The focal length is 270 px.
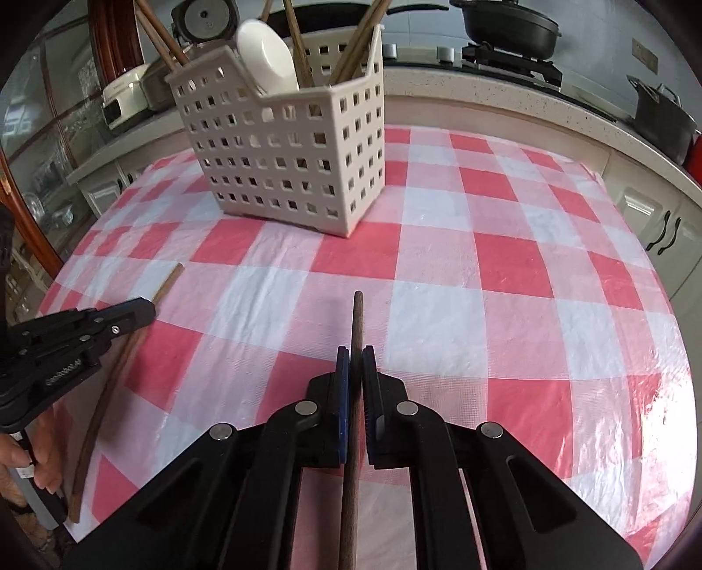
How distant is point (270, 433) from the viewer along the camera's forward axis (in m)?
0.07

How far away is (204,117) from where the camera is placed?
0.484 ft

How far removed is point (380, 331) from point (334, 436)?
79 millimetres

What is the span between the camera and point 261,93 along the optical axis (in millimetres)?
120

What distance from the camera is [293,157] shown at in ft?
0.50

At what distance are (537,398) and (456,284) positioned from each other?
0.09m

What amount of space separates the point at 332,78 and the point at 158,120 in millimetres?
479

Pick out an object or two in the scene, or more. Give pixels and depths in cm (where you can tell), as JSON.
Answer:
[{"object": "red-and-white checked tablecloth", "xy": [505, 263], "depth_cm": 16.8}, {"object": "darker chopstick", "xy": [356, 325], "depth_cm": 13.5}, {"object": "rice cooker", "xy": [125, 99]}]

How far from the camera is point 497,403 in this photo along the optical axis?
113mm

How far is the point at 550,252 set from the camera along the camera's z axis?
6.74 inches

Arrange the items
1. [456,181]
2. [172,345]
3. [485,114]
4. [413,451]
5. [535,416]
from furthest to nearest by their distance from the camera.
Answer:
[485,114], [456,181], [172,345], [535,416], [413,451]

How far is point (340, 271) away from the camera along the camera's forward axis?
176 millimetres

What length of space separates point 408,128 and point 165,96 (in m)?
0.71

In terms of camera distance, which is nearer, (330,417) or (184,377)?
(330,417)

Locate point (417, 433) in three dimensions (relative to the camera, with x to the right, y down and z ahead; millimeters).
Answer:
(18, 41, 67)

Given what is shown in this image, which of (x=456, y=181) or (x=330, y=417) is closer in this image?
(x=330, y=417)

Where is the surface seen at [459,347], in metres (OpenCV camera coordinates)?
(0.057, 0.031, 0.135)

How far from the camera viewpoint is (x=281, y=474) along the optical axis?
0.05 m
